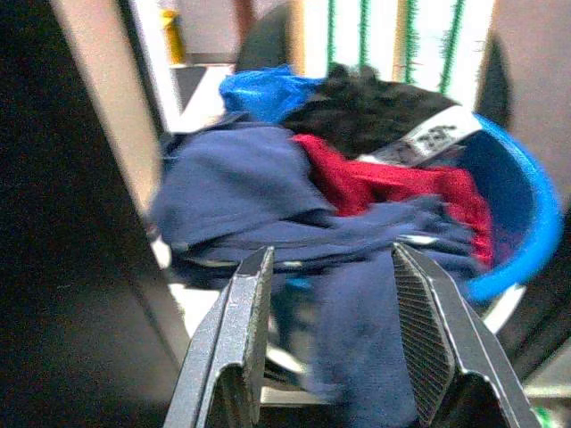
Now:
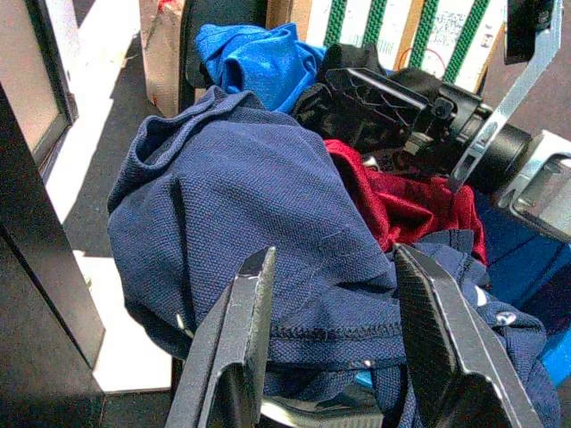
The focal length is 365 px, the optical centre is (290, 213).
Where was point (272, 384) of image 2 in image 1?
hidden
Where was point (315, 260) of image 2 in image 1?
[268, 203]
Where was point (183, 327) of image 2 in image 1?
[185, 248]
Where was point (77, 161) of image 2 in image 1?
hidden
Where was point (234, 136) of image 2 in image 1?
[224, 136]
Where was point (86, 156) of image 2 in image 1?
hidden
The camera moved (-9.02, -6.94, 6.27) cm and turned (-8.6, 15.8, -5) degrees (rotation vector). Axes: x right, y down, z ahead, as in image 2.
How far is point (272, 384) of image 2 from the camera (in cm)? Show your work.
In image 1: hidden, so can't triangulate
Depth ≈ 15.8 cm
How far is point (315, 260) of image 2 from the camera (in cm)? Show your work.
In image 1: (268, 203)
Lens distortion: small
Corrected for the turn = (268, 203) rotated by (8.6, -15.8, 5) degrees = (165, 138)
Parallax in x = 165 − 315 = -150 px
Pixels from centre = 165 − 290 = -125 px
Depth = (focal length × move right − pixels from centre × move ahead) ÷ parallax = (365 × (-9.02) − (-125) × 6.27) ÷ (-150) = (-3292.3 − (-783.75)) ÷ (-150) = -2508.55 ÷ (-150) = 16.7 cm
